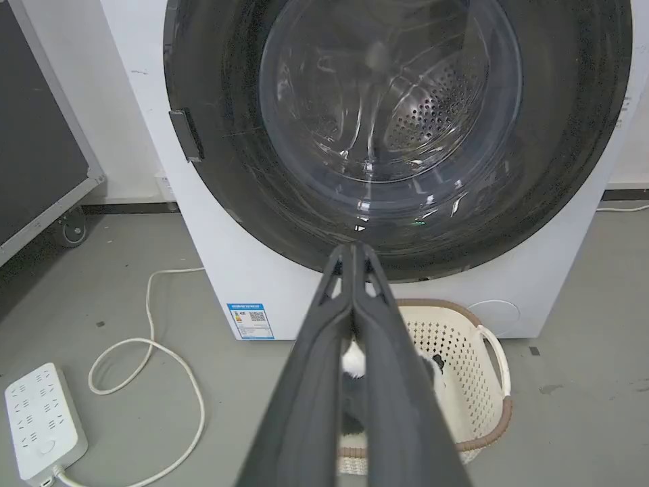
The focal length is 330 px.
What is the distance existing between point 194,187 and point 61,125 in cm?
85.4

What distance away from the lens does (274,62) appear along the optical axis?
1.289 feet

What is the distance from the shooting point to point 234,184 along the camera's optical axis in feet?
1.435

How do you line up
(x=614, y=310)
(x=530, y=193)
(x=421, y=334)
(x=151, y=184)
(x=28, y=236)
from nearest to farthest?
(x=530, y=193), (x=421, y=334), (x=614, y=310), (x=28, y=236), (x=151, y=184)

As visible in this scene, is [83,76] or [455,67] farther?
[83,76]

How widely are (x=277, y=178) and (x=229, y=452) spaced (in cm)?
45.2

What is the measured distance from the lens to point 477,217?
0.408 metres

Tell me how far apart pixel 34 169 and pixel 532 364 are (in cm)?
131.1

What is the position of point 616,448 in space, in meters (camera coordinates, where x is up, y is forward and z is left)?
(-0.333, 0.447, -0.472)

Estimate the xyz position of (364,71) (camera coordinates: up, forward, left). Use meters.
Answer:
(0.210, 0.402, -0.049)

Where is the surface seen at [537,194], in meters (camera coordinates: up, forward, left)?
(0.061, 0.373, -0.259)

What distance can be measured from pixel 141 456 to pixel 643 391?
895 mm

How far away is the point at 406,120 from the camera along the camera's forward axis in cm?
43.2

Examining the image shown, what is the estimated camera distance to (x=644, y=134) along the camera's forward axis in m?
0.821

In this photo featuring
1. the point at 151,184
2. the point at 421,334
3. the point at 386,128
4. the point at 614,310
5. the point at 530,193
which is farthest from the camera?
the point at 151,184

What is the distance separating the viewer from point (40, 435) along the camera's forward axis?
0.584 m

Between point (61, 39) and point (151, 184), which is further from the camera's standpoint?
point (151, 184)

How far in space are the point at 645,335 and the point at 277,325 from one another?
764 millimetres

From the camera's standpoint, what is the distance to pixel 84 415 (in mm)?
636

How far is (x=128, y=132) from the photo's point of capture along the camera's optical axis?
1073mm

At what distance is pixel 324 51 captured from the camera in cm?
38.9

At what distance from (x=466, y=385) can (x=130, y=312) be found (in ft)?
2.565
